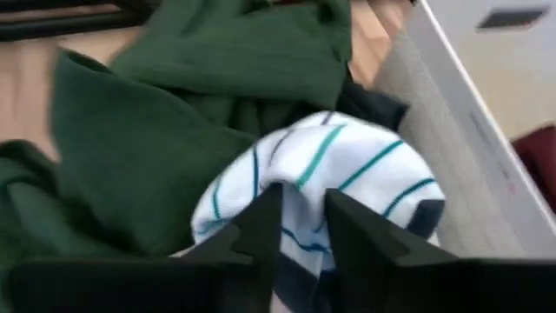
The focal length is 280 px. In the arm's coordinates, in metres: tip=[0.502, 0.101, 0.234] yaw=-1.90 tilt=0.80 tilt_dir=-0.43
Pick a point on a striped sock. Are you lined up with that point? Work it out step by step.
Striped sock: pixel (321, 174)
Going straight down, the gripper lands at: (304, 205)
Error right in the image ≈ 0.004 m
Error up in the image ≈ 0.010 m
Image right, in the arm's axes = (cos(yaw), sin(yaw)) = (cos(-1.90), sin(-1.90)) = (-0.323, -0.946)
Image up, in the arm's axes = (-sin(yaw), cos(yaw)) = (0.946, -0.323)
Move = error right × image right + error up × image up = 0.004 × (-0.323, -0.946) + 0.010 × (0.946, -0.323) = (0.008, -0.007) m
Goal = tip + move = (0.502, 0.101) + (0.008, -0.007) = (0.510, 0.094) m
Length of the move = √(0.008² + (-0.007)²) = 0.011 m
Lined up (within 0.02 m)? 0.011 < 0.02, so yes
